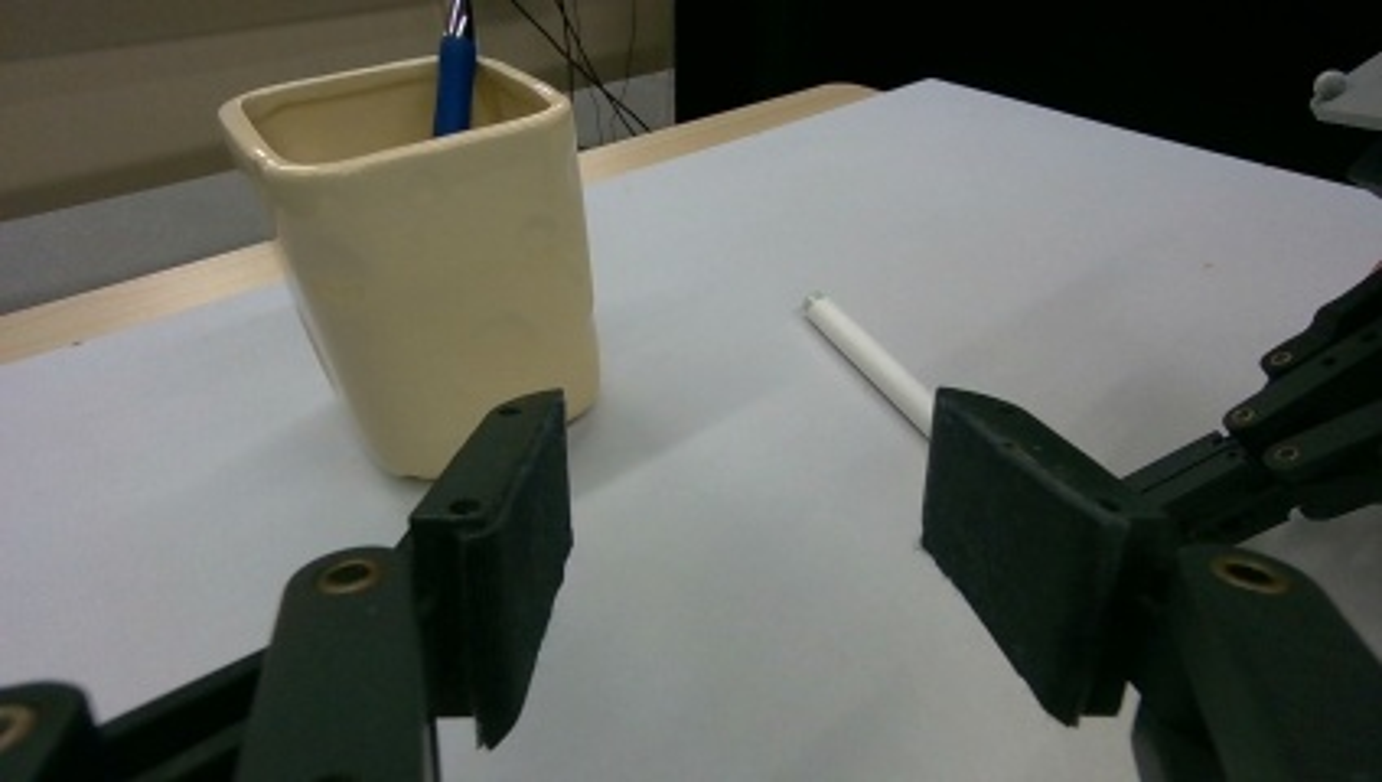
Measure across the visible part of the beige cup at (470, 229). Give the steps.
True size ≈ 8.2 cm
Edge pixels: (299, 302), (578, 185)
Size in the image = √((578 − 299)² + (302 − 185)²) = 303 px
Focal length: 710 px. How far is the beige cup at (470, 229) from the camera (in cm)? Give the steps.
Depth = focal length × true size ÷ size in the image = 710 × 8.2 ÷ 303 = 19.2 cm
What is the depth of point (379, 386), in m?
0.200
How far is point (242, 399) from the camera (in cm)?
27.5
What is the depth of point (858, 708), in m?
0.176
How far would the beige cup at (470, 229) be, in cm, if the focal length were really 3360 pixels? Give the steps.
Depth = focal length × true size ÷ size in the image = 3360 × 8.2 ÷ 303 = 90.9 cm
